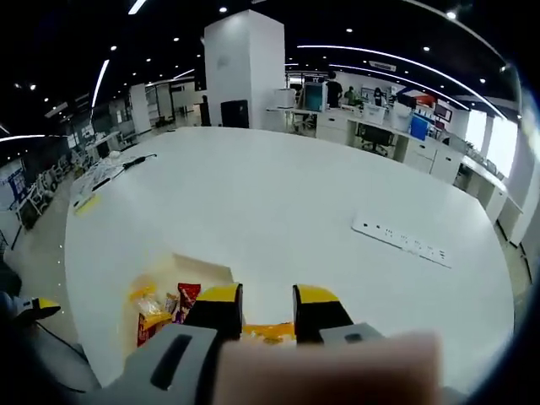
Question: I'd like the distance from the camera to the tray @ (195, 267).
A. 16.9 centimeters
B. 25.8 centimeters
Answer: B

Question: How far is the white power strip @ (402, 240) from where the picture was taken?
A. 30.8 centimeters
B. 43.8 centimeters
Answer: A

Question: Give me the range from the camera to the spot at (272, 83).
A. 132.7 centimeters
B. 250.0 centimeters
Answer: B

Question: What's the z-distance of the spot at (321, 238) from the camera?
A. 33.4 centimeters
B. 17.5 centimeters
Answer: A

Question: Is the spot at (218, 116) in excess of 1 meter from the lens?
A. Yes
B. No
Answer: A

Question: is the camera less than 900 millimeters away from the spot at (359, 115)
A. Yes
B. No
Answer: B

